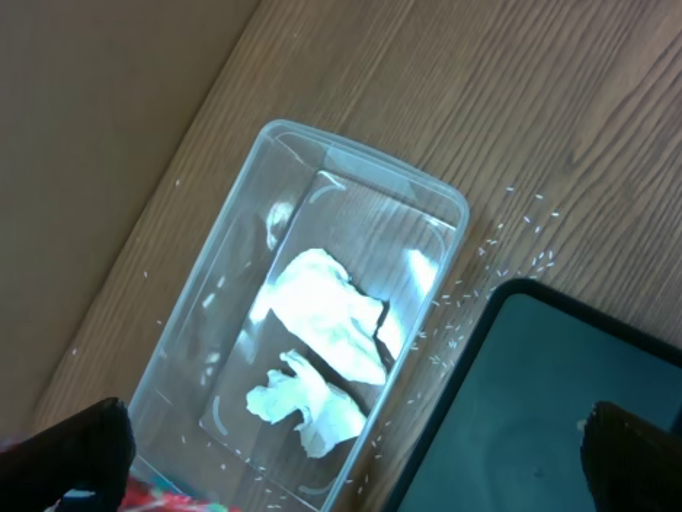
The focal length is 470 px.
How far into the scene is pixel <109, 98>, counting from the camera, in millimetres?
445 mm
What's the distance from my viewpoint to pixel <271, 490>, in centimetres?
45 cm
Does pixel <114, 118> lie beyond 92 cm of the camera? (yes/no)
no
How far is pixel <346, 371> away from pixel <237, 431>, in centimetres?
14 cm
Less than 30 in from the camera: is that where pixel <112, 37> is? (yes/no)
yes
